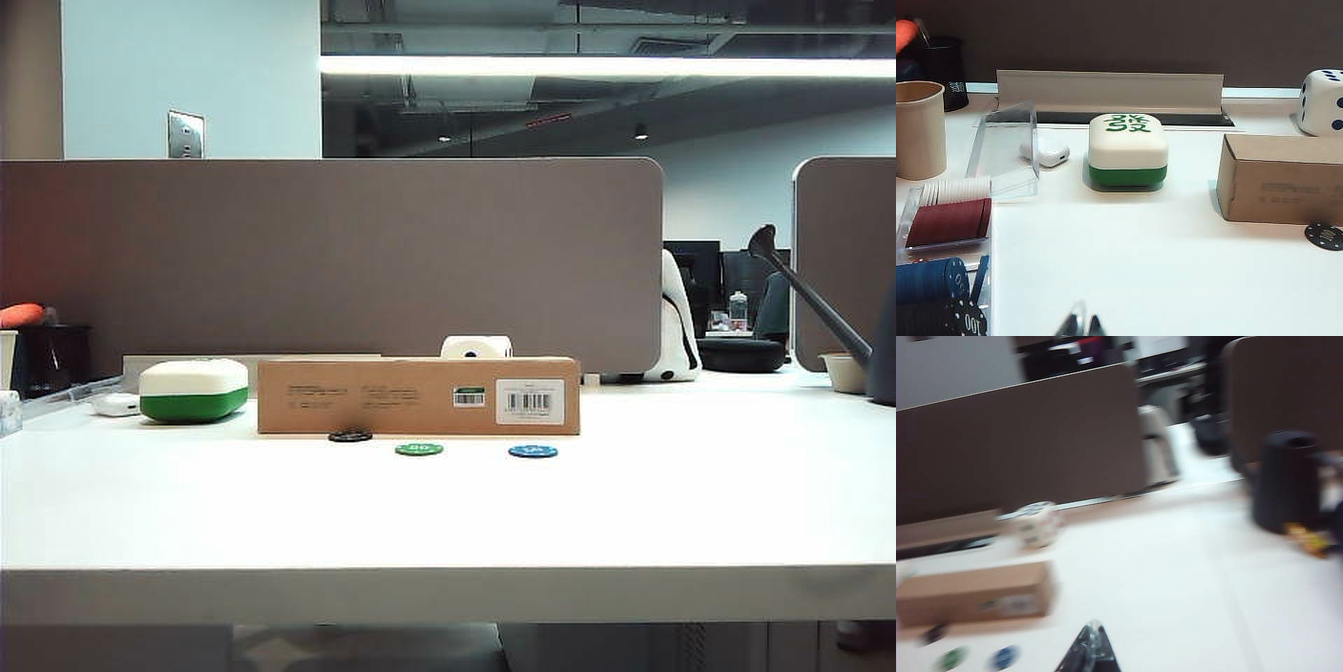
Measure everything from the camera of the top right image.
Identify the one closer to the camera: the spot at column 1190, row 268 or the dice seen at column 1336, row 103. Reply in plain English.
The spot at column 1190, row 268 is in front.
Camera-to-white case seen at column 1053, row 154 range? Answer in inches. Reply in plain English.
Roughly 20.3 inches.
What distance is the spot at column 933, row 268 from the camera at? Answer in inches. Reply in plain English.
Maybe 11.7 inches.
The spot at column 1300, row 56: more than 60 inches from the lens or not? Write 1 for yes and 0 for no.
0
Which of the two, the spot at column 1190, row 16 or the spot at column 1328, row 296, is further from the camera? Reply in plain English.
The spot at column 1190, row 16 is the more distant one.
